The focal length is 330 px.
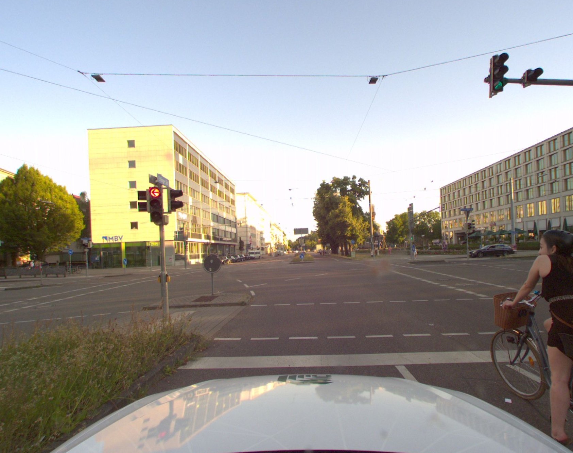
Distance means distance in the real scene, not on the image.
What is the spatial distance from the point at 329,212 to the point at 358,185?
26.3 ft

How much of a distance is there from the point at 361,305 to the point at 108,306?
335 inches

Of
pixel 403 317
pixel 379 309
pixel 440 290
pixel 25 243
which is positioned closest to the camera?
pixel 403 317

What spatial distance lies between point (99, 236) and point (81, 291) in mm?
42346

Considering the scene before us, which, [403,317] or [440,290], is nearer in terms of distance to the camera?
[403,317]

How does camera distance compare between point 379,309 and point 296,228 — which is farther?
point 296,228

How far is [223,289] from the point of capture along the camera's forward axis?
14419mm

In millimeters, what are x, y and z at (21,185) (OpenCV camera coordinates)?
(-37054, -5499, 48444)

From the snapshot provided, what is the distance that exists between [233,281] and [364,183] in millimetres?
52527

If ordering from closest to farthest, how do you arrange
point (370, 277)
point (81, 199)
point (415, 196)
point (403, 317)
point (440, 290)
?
point (403, 317) < point (440, 290) < point (370, 277) < point (415, 196) < point (81, 199)

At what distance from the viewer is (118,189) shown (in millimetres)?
55317

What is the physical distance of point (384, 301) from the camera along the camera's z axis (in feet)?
31.4

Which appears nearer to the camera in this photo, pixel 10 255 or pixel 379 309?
pixel 379 309

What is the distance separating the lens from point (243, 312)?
8.78 m

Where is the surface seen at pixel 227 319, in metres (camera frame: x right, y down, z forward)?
(-1.35, 2.16, 7.66)

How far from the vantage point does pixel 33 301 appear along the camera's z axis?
14.5 metres

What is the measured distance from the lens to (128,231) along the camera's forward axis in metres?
54.8

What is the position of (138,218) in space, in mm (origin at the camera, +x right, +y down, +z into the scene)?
(-23794, -1058, 54825)

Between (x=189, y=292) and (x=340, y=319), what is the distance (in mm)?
8760

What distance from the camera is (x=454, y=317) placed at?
283 inches

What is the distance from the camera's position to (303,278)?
18.1 m

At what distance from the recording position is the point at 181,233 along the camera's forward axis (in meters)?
47.2

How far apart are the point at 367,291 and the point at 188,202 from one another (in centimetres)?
5422
